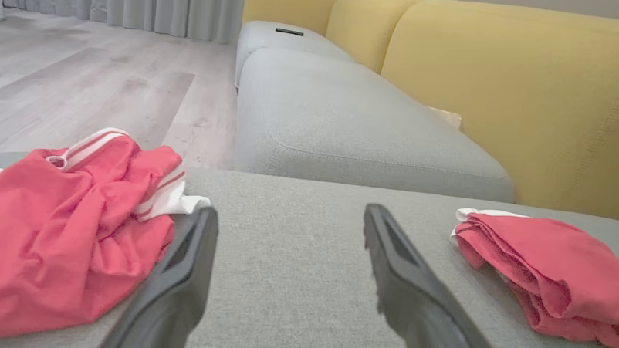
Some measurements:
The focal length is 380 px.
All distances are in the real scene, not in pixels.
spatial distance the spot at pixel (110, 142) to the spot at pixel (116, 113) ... 133.4 cm
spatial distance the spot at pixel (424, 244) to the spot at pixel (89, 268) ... 29.6 cm
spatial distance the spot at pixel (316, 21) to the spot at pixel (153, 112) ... 163.2 cm
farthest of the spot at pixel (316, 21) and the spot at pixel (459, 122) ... the spot at pixel (316, 21)
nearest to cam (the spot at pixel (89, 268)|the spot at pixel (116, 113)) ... the spot at pixel (89, 268)
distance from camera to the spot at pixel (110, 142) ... 34.6 cm
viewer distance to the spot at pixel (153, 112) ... 161.9 cm
